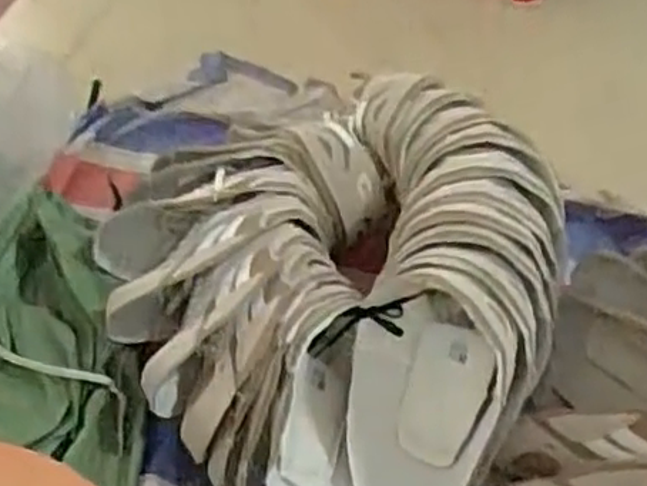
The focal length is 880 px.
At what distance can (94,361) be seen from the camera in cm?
86.6

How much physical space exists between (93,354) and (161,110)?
0.442 metres

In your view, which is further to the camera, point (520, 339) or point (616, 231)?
point (616, 231)

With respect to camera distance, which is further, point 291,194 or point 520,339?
point 291,194

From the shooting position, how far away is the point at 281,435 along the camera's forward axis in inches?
30.55

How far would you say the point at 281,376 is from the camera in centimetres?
78.5

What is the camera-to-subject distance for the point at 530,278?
2.699 ft

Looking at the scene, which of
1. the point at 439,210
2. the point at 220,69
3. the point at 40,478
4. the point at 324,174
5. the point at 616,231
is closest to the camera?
the point at 40,478

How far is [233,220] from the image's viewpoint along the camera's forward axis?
2.963 feet

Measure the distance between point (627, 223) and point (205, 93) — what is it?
0.569 meters

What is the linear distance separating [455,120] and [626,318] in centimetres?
27.4

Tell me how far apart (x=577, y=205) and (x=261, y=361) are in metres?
0.503

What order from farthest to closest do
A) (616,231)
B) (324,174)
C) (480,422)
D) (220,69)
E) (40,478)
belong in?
1. (220,69)
2. (616,231)
3. (324,174)
4. (480,422)
5. (40,478)

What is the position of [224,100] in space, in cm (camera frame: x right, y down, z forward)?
(-13.1, -18.8, 118.8)

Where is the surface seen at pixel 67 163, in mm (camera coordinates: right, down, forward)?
(-318, -98, 1112)

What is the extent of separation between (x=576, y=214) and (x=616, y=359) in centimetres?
26.4

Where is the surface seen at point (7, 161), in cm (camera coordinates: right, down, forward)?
(-34.8, -8.9, 98.7)

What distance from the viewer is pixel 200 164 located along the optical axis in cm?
97.8

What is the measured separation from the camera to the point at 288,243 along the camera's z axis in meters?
0.874

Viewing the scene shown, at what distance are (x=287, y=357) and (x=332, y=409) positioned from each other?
0.301ft

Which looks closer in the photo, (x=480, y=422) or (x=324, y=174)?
(x=480, y=422)

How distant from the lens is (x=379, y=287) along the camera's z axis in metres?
0.832

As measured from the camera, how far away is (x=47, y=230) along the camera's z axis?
0.934 m
